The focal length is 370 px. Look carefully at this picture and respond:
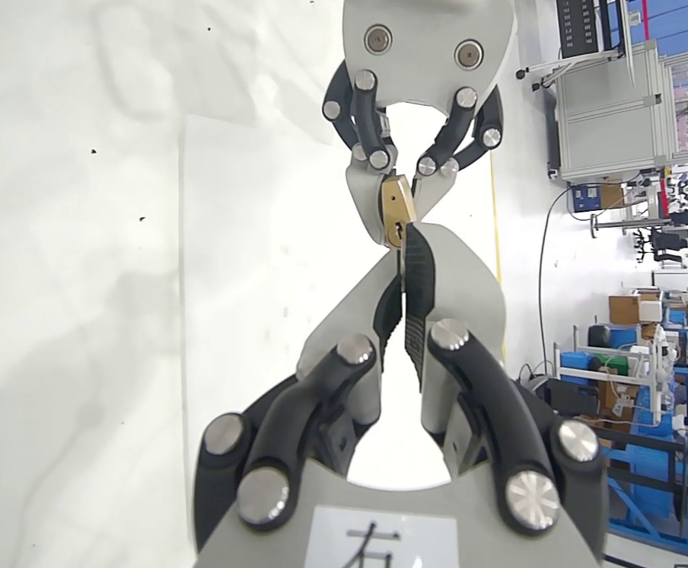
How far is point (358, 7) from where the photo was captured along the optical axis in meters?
0.14

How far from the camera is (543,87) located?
2617 mm

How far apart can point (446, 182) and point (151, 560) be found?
0.30 m

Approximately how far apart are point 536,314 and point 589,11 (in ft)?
7.07

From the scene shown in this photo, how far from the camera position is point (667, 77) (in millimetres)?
2079

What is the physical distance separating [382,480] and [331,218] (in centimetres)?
27.2

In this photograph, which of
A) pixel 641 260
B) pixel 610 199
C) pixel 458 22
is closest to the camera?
pixel 458 22

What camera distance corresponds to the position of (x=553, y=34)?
2777 millimetres

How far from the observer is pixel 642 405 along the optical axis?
253.4 centimetres

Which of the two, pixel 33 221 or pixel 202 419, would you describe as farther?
pixel 202 419

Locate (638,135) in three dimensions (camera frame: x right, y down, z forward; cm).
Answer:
(218.0, -109.1, 228.4)

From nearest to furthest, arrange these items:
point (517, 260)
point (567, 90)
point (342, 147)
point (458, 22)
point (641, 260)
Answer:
point (458, 22)
point (342, 147)
point (517, 260)
point (567, 90)
point (641, 260)

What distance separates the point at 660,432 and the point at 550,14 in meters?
3.55

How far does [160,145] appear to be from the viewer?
0.24 meters

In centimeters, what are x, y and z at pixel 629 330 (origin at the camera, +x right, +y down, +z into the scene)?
(318.6, 53.7, 367.4)

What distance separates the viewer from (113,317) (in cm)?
22.9

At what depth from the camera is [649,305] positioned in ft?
14.28

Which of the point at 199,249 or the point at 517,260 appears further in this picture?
the point at 517,260

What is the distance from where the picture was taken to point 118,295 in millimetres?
230

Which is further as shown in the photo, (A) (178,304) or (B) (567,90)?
(B) (567,90)

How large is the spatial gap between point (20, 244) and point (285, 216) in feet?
0.54

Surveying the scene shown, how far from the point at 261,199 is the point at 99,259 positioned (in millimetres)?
115

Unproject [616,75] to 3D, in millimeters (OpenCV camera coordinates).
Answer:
(2037, -1554, 2284)
